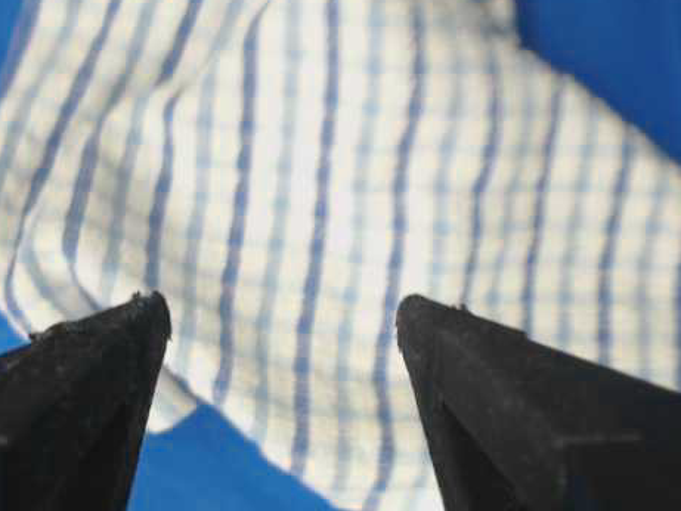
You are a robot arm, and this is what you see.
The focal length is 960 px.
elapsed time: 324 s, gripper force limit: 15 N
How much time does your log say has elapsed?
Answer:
The log says 324 s have elapsed.
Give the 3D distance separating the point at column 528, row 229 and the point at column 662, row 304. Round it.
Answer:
The distance of the point at column 528, row 229 from the point at column 662, row 304 is about 5 centimetres.
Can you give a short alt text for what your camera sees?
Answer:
Robot gripper above a striped cloth
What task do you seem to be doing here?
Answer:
I seem to be handling a piece of cloth, perhaps to pick it up or fold it.
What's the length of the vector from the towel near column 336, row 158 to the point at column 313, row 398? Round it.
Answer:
The distance of the towel near column 336, row 158 from the point at column 313, row 398 is about 8 centimetres.
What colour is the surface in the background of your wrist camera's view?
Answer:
The surface in the background is blue.
